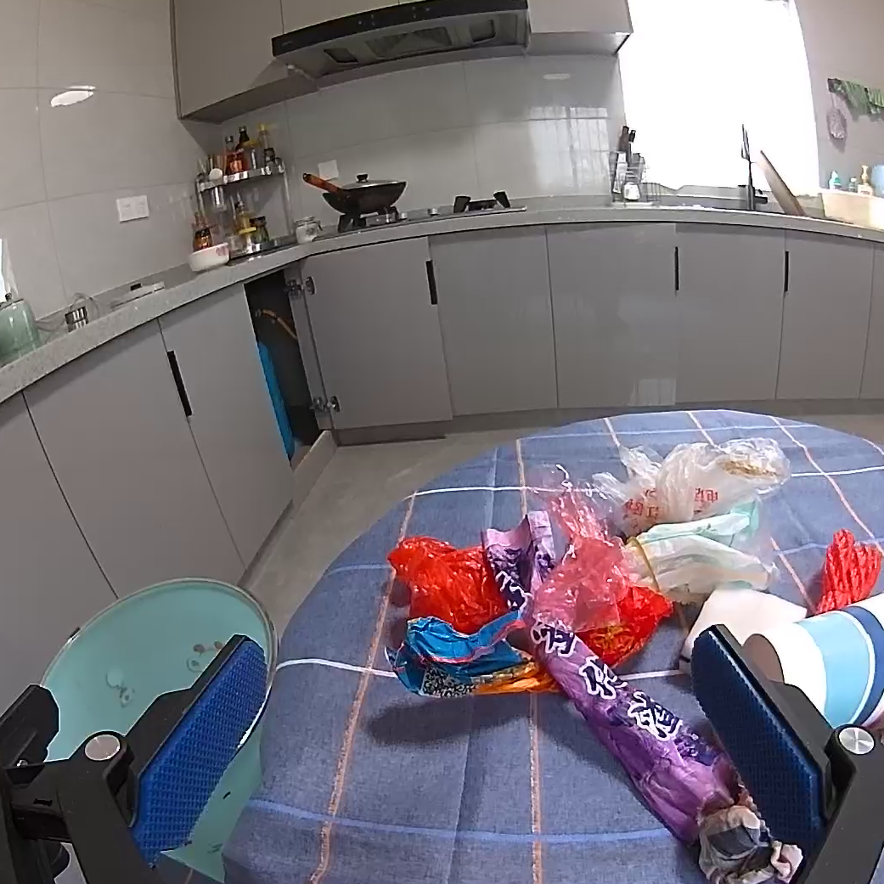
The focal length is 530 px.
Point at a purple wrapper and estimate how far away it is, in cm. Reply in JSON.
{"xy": [680, 775], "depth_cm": 18.8}
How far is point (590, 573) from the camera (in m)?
0.242
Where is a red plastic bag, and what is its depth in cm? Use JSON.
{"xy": [453, 588], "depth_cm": 27.5}
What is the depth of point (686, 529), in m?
0.276
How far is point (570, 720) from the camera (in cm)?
24.4
